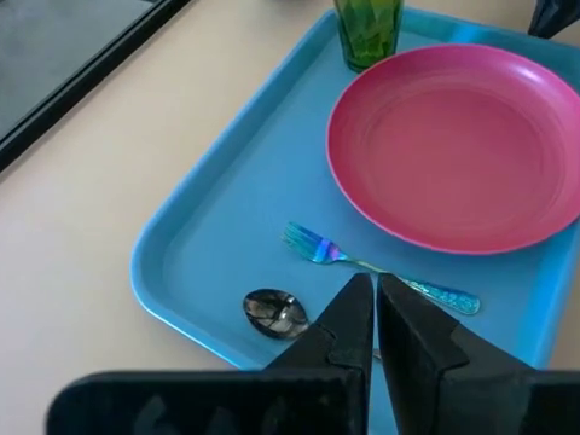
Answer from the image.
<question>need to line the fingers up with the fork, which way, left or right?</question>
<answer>left</answer>
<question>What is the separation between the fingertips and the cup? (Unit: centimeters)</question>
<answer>37.0</answer>
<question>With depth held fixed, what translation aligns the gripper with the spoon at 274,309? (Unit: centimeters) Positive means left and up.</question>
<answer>(6.5, -12.9)</answer>
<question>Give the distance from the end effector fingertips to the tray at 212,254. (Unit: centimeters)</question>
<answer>29.0</answer>
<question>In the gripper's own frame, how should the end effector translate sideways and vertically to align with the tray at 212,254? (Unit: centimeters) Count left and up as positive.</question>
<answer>(13.0, -10.0)</answer>
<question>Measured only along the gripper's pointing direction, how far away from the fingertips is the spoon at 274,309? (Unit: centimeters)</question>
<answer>19.1</answer>
